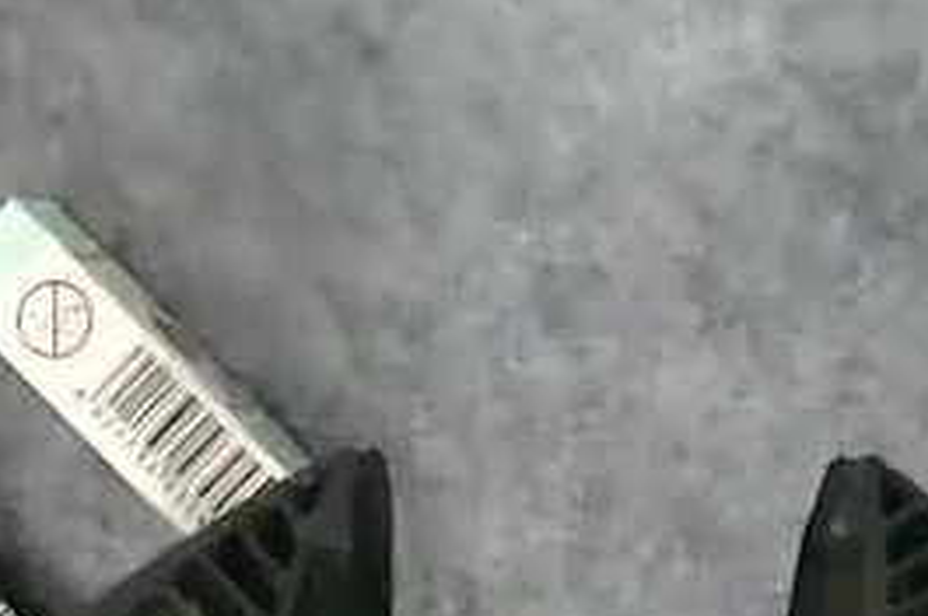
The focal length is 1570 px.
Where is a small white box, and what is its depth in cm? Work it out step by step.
Position in the image: (40, 288)
Opposite edges: (67, 420), (168, 319)
Size in pixels = sqrt((168 - 67)^2 + (420 - 319)^2) = 143 px
Physical size ≈ 1.9 cm
Distance from the camera = focal length * physical size / size in pixels = 1570 * 1.9 / 143 = 20.9 cm
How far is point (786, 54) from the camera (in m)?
0.21
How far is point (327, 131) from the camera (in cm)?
22.0
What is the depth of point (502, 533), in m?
0.21
